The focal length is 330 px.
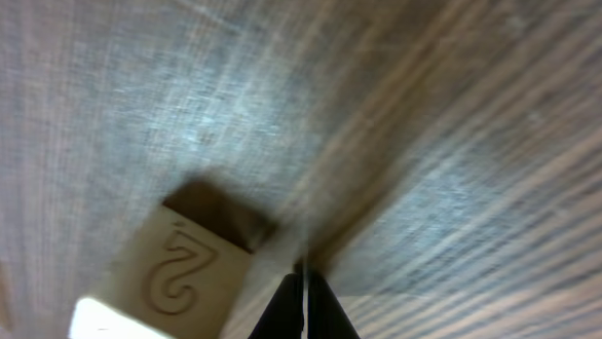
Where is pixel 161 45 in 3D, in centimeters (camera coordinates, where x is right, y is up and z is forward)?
(-2.6, 2.3, 6.2)

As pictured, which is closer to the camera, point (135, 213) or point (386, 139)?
point (386, 139)

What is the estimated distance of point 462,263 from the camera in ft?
0.26

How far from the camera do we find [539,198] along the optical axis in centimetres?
6.3

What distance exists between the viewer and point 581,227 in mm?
65

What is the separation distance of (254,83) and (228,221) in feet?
0.13

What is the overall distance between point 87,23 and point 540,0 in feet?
0.25

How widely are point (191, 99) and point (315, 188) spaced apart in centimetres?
3.2

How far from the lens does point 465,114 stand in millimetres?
57

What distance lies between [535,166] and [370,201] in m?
0.03

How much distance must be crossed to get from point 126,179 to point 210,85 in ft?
0.13

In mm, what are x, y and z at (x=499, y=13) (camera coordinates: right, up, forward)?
(29, 22, 47)

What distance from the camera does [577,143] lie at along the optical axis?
0.182 feet

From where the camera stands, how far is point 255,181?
0.253ft

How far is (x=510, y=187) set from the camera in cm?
6.3

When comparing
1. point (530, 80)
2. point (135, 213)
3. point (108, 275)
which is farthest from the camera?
point (135, 213)

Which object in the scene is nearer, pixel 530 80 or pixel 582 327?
pixel 530 80

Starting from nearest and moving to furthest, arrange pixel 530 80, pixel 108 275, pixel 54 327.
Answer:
1. pixel 530 80
2. pixel 108 275
3. pixel 54 327

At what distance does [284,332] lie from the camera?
0.06 meters

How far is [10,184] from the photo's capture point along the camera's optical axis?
0.329 feet

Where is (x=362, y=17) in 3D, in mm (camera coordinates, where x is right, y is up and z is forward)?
(10, 24, 51)

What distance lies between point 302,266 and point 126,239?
2.21 inches

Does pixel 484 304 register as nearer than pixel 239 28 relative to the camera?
No
